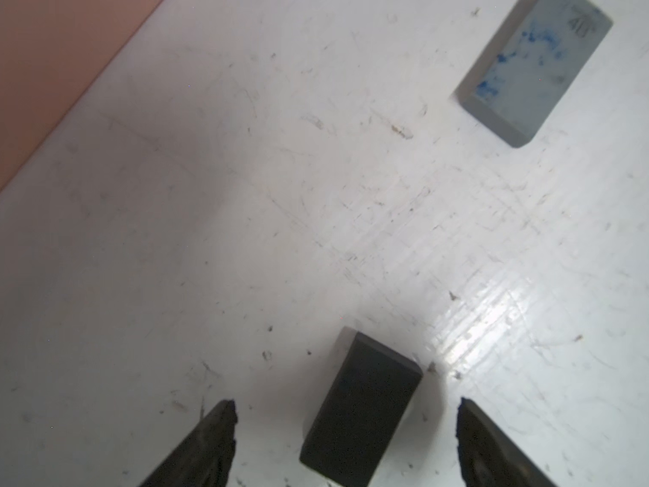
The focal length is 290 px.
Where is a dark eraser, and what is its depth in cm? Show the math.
Location: (378, 378)
Opposite edges: (328, 478), (391, 350)
Apparent size = √((391 - 328)² + (478 - 350)²) = 143 px
True size ≈ 4.6 cm
Depth = focal length · true size / apparent size = 290 · 4.6 / 143 = 9.3 cm
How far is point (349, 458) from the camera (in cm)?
9.8
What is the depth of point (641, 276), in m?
0.10
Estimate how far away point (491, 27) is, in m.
0.10
